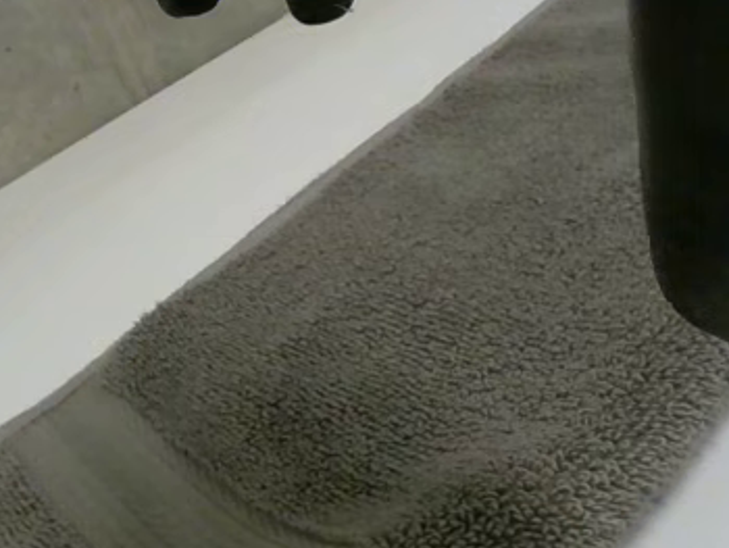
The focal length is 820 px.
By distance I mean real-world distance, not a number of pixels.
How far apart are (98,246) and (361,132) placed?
0.551ft

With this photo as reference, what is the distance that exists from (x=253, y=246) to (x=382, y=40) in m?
0.248

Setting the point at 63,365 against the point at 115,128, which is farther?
the point at 115,128

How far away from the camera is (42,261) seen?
48.4 centimetres

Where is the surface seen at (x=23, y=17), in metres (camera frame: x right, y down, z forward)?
(-0.266, -0.200, 0.609)

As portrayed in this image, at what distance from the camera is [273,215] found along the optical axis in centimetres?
43.2

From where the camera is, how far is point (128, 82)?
67.1 centimetres

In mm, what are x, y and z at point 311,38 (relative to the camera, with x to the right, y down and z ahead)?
(-43, -193, 654)

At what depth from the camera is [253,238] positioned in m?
0.419

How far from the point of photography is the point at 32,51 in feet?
2.030

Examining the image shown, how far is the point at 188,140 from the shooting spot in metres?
0.562

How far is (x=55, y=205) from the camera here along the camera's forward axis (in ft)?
1.811

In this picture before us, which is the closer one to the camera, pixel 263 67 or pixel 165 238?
pixel 165 238

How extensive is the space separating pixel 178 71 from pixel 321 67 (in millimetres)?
172

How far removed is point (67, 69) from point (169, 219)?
0.253 metres

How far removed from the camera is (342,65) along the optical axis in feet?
1.889

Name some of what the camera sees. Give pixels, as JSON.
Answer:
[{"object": "towel", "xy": [380, 390]}]
